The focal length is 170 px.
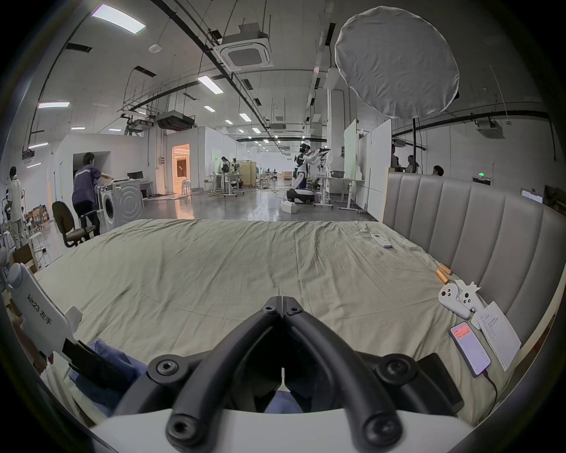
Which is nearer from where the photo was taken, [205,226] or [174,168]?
[205,226]

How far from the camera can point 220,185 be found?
21.289 ft

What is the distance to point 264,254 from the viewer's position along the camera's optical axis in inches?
24.64

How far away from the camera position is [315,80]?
13.989 ft

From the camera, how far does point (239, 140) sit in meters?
6.853

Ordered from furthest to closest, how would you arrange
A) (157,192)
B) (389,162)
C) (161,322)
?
(157,192) > (389,162) > (161,322)

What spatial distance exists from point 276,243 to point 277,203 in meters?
3.646

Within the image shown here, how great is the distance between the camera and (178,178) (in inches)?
256.47

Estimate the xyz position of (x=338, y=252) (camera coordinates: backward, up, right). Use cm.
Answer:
(-64.3, -10.2, 22.2)

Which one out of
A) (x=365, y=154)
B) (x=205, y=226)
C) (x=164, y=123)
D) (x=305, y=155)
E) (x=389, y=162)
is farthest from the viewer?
(x=164, y=123)

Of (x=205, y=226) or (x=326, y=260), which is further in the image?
(x=205, y=226)

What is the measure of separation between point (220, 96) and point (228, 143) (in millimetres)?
2274

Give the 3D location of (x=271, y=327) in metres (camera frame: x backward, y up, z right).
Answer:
(-0.076, -0.052, -0.006)

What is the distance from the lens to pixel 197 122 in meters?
6.062

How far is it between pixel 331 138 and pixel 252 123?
395.5 cm

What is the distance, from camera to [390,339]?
25.0 cm

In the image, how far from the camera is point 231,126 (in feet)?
22.605

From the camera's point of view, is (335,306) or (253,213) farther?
(253,213)

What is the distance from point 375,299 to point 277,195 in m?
5.178

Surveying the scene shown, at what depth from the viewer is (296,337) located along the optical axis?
0.073 m

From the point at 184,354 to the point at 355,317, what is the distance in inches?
14.48

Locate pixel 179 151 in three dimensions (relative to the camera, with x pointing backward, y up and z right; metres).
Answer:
(-6.231, 3.429, -4.729)

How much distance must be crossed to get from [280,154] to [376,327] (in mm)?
7401
